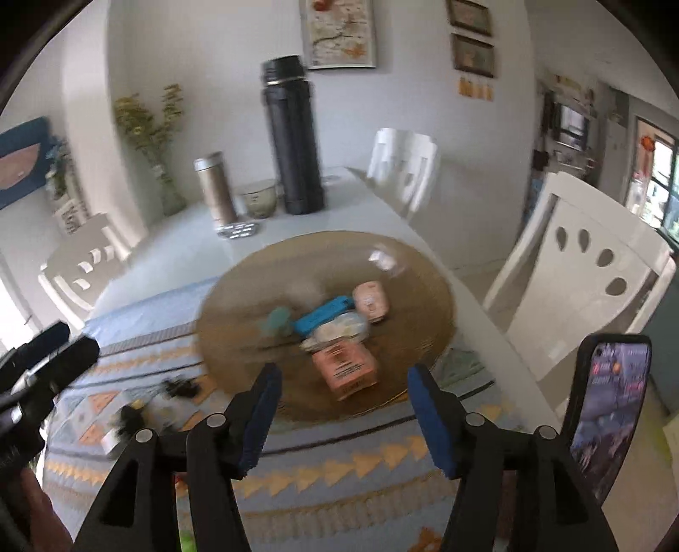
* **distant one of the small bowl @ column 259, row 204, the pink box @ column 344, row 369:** The small bowl.
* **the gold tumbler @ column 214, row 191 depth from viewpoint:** 53.3 centimetres.
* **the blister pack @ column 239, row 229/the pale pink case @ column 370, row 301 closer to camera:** The pale pink case.
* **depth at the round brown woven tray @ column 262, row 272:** 33.4 centimetres.
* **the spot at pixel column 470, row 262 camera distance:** 145.7 centimetres.
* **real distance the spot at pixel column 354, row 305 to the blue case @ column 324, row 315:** 4.2 centimetres.
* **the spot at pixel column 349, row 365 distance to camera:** 24.5 centimetres.
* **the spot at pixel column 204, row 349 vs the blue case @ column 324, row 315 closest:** The spot at pixel column 204, row 349.
